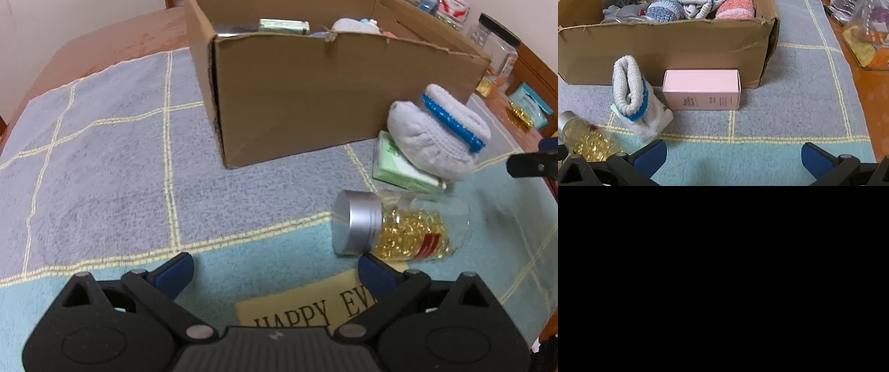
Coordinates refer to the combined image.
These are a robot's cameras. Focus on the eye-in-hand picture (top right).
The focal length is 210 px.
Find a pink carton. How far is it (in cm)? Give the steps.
Position in the image: (702, 89)
Opposite edges: (662, 89), (741, 89)
Size in pixels = 741 - 662 = 79 px
True size ≈ 8.1 cm
Depth = focal length * true size / size in pixels = 210 * 8.1 / 79 = 21.5 cm
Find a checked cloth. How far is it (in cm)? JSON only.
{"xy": [787, 98], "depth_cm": 25.5}
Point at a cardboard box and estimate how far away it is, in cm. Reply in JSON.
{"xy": [657, 50], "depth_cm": 19.4}
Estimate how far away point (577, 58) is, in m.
0.197
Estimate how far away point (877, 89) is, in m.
0.279
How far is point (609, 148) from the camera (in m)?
0.172
